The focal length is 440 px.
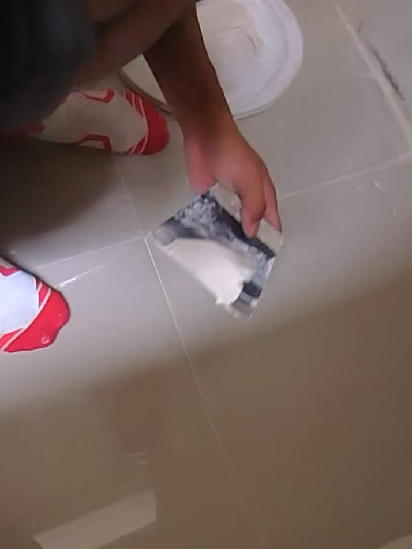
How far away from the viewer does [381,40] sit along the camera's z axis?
0.707m

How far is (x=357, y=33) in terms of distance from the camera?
73.9cm

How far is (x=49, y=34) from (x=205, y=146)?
0.150 metres

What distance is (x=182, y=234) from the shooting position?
1.234 feet

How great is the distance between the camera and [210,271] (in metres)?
0.367

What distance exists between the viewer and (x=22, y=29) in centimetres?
30.7

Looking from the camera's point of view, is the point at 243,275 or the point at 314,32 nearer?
the point at 243,275

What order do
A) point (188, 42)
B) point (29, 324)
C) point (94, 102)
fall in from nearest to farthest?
point (188, 42) → point (29, 324) → point (94, 102)

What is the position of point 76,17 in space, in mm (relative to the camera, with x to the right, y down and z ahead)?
(-90, -178, 305)

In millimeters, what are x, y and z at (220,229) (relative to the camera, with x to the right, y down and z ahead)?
(13, -41, 395)

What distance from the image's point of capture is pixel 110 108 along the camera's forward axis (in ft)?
1.956

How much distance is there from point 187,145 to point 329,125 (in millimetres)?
456

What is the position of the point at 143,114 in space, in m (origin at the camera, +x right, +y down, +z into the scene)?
(-0.087, -0.224, 0.614)

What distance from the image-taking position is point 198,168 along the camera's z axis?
0.409 meters

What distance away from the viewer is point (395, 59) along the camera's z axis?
27.13 inches

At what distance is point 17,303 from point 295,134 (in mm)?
584

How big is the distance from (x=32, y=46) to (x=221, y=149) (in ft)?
0.539

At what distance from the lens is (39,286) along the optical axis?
0.516 metres

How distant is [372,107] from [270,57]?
18.5 centimetres

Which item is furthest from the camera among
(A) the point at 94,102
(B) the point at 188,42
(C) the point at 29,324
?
(A) the point at 94,102

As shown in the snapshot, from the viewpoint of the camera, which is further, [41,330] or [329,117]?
[329,117]

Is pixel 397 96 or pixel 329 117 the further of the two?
pixel 329 117

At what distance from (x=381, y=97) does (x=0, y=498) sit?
819 millimetres
